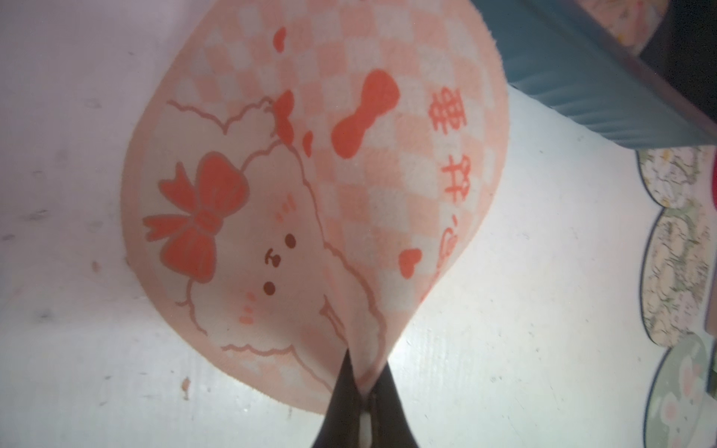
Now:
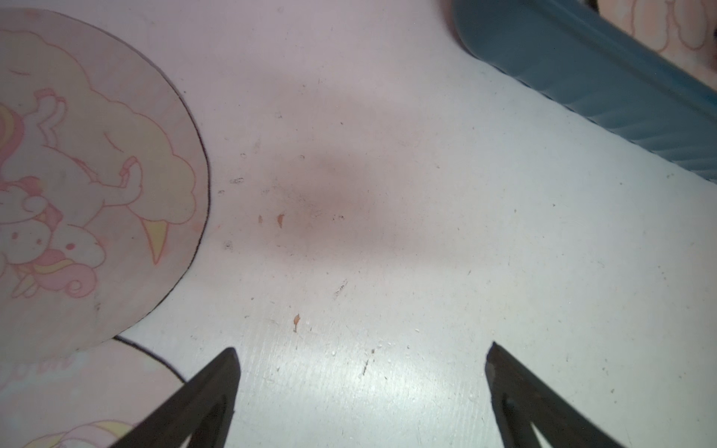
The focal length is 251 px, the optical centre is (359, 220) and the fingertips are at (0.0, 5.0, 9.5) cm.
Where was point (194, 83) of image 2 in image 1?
out of view
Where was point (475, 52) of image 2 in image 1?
out of view
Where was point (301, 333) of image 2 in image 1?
[196, 399]
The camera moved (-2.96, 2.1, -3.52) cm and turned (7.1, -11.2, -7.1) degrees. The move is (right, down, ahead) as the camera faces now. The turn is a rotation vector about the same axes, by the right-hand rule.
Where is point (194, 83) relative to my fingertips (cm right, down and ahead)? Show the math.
Match in image 1: out of view, so can't triangulate
Depth ≈ 15.4 cm
Right of the camera ≈ -10.2 cm
Down from the camera ≈ -7.9 cm
From the fingertips = (right, down, depth) − fingertips = (-10.2, -7.9, 15.4) − (0.0, 5.0, 9.5) = (-10.2, -12.9, 5.9) cm
Between the fingers? no
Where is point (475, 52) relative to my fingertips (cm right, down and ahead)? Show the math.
Match in image 1: out of view, so can't triangulate
Depth ≈ 17.8 cm
Right of the camera ≈ 8.3 cm
Down from the camera ≈ -11.2 cm
From the fingertips = (right, down, depth) − fingertips = (8.3, -11.2, 17.8) − (0.0, 5.0, 9.5) = (8.3, -16.2, 8.3) cm
Between the fingers? no
